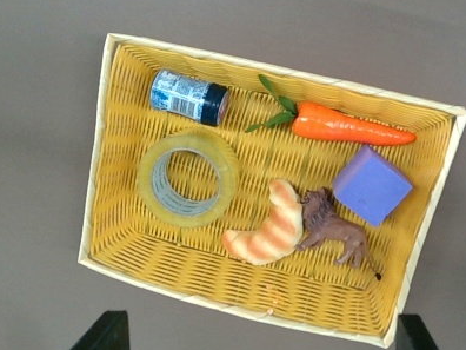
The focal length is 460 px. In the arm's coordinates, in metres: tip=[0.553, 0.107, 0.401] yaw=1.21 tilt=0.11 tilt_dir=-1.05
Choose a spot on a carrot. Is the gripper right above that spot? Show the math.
Carrot: at (313, 120)
Going straight down, the gripper lands at: (308, 142)
Gap right in the picture: about 0.008 m
Gap up in the picture: about 0.030 m
Picture right, in the arm's axes = (cos(yaw), sin(yaw)) = (cos(1.21), sin(1.21)) = (0.353, 0.936)
Picture up, in the arm's axes = (-sin(yaw), cos(yaw)) = (-0.936, 0.353)
Move = gap right * picture right + gap up * picture up = 0.008 * (0.353, 0.936) + 0.030 * (-0.936, 0.353) = (-0.025, 0.018) m
New position = tip + move = (0.553, 0.107) + (-0.025, 0.018) = (0.528, 0.125) m
Distance to move = sqrt((-0.025)^2 + 0.018^2) = 0.031 m
Lined up (within 0.02 m)? 0.031 >= 0.02, so no
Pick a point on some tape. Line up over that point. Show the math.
Tape: at (172, 209)
Going straight down, the gripper lands at: (308, 142)
Gap right in the picture: about -0.158 m
Gap up in the picture: about -0.074 m
Picture right, in the arm's axes = (cos(yaw), sin(yaw)) = (cos(1.21), sin(1.21)) = (0.353, 0.936)
Picture up, in the arm's axes = (-sin(yaw), cos(yaw)) = (-0.936, 0.353)
Move = gap right * picture right + gap up * picture up = -0.158 * (0.353, 0.936) + (-0.074) * (-0.936, 0.353) = (0.013, -0.174) m
New position = tip + move = (0.553, 0.107) + (0.013, -0.174) = (0.566, -0.067) m
Distance to move = sqrt(0.013^2 + (-0.174)^2) = 0.174 m
Lined up already (within 0.02 m)? 0.174 >= 0.02, so no
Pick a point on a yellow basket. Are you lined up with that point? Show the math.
Yellow basket: at (306, 292)
Going straight down, the gripper lands at: (308, 142)
Gap right in the picture: about -0.001 m
Gap up in the picture: about -0.186 m
Picture right, in the arm's axes = (cos(yaw), sin(yaw)) = (cos(1.21), sin(1.21)) = (0.353, 0.936)
Picture up, in the arm's axes = (-sin(yaw), cos(yaw)) = (-0.936, 0.353)
Move = gap right * picture right + gap up * picture up = -0.001 * (0.353, 0.936) + (-0.186) * (-0.936, 0.353) = (0.174, -0.067) m
New position = tip + move = (0.553, 0.107) + (0.174, -0.067) = (0.727, 0.040) m
Distance to move = sqrt(0.174^2 + (-0.067)^2) = 0.186 m
Lined up (within 0.02 m)? 0.186 >= 0.02, so no
